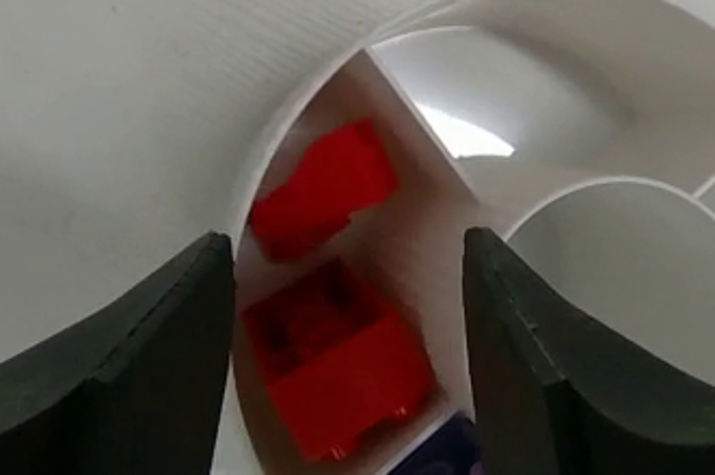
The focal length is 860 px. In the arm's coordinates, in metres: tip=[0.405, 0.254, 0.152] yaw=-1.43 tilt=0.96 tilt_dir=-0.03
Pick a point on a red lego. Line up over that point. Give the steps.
Red lego: at (342, 361)
Spot straight below the gripper: (308, 237)
Offset right in the picture ≈ 0.005 m
Offset up in the picture ≈ -0.025 m
Picture right, in the arm's axes = (cos(yaw), sin(yaw)) = (cos(-1.43), sin(-1.43)) = (0.140, -0.990)
Picture up, in the arm's axes = (-sin(yaw), cos(yaw)) = (0.990, 0.140)
Move = offset right * picture right + offset up * picture up = 0.005 * (0.140, -0.990) + (-0.025) * (0.990, 0.140) = (-0.024, -0.008) m
New position = tip + move = (0.405, 0.254) + (-0.024, -0.008) = (0.381, 0.246) m
Distance to move = sqrt((-0.024)^2 + (-0.008)^2) = 0.025 m
Lined up before the move (within 0.02 m)? 0.025 >= 0.02, so no
